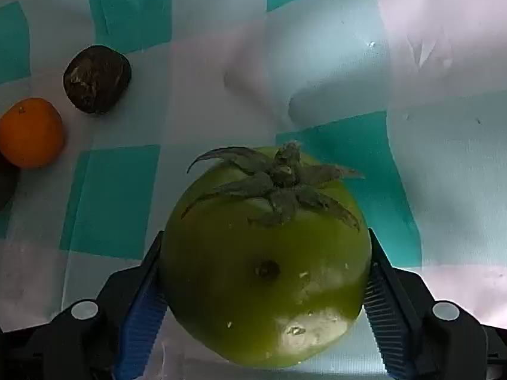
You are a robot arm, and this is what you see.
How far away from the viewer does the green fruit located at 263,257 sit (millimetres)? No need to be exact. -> 77 millimeters
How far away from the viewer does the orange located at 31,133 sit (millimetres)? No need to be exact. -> 170 millimeters
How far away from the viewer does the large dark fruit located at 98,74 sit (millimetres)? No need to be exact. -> 176 millimeters
